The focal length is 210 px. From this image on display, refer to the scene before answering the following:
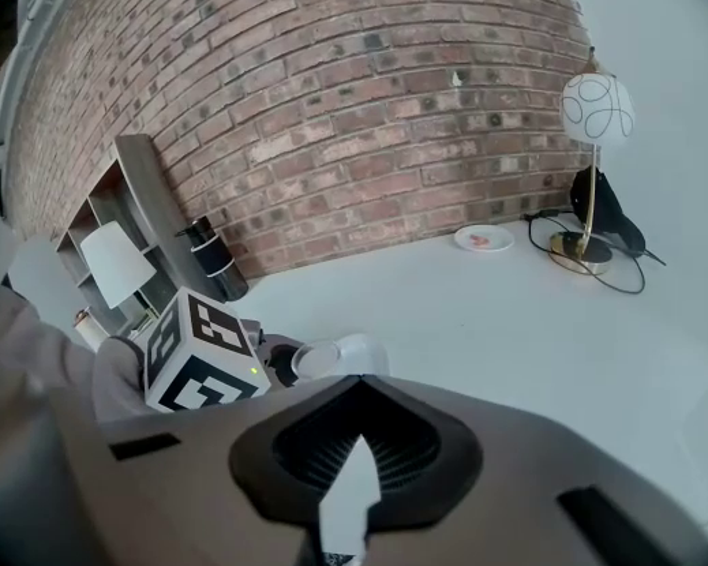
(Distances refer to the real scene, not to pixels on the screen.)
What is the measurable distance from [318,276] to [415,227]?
11.77 inches

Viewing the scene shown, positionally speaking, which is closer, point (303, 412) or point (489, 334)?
point (303, 412)

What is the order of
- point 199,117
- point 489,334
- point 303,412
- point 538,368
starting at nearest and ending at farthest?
point 303,412, point 538,368, point 489,334, point 199,117

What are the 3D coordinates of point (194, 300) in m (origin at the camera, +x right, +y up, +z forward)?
(-0.123, -0.014, 0.138)

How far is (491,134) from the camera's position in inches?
15.20

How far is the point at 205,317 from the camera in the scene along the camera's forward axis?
0.134 m

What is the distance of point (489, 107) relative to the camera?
349mm

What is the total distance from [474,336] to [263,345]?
0.940 ft

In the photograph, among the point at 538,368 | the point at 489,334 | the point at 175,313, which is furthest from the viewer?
the point at 489,334

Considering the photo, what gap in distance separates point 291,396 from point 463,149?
58.5 centimetres

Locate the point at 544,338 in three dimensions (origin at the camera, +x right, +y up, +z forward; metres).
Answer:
(0.274, -0.083, 0.228)

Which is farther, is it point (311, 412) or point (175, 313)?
point (175, 313)

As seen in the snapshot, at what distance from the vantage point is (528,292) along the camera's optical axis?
0.303 meters

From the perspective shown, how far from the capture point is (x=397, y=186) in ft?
1.589

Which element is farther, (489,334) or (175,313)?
(489,334)

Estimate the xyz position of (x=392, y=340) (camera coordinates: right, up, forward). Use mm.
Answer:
(61, -92, 322)

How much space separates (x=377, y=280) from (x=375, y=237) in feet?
0.519

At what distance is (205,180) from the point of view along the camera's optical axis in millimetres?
481

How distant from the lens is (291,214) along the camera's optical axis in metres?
0.539

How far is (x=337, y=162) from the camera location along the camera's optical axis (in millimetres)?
459

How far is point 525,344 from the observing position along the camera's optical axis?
0.236 meters

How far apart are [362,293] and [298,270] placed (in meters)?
0.264

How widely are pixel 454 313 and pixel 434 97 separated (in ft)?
1.563
